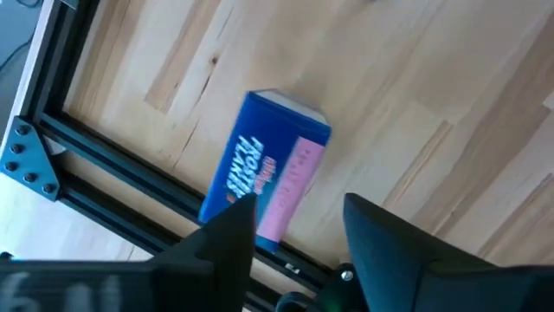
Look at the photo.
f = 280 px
[request] Can you see if the black frame rail at column 105, row 165 is left of the fingertips? Return a boolean. If something is missing from the image, reply missing.
[reply] True
